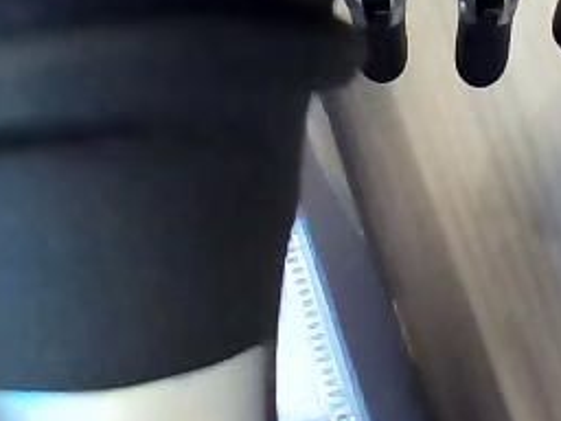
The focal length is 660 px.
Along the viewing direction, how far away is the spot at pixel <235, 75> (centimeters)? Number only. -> 5.4
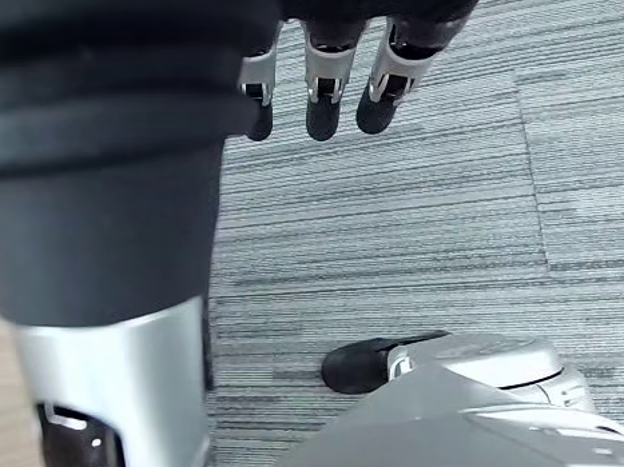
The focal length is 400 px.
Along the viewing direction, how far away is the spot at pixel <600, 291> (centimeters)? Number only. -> 54.9
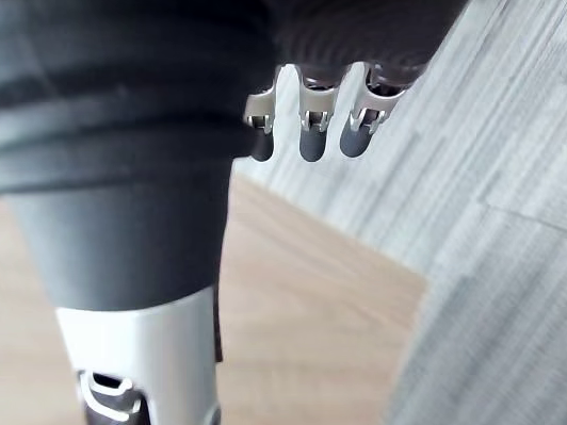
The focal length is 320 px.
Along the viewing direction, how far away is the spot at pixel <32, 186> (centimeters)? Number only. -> 5.1
